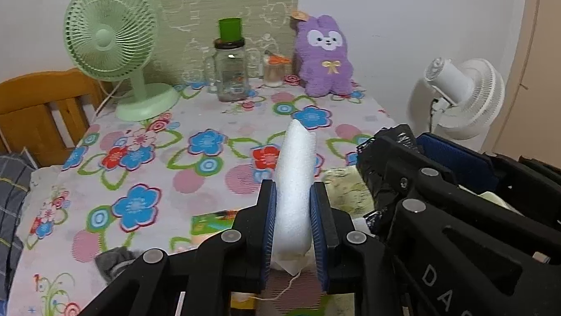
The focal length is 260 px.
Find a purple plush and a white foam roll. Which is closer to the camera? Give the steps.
Purple plush: at (320, 46), depth ≈ 59.0 cm
White foam roll: at (293, 177), depth ≈ 11.9 cm
Comparison: 11.9 < 59.0
Closer to the camera: white foam roll
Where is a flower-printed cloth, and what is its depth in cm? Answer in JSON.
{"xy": [132, 184], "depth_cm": 34.5}
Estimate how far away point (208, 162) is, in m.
0.401
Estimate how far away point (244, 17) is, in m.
0.617
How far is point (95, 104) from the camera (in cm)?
58.8
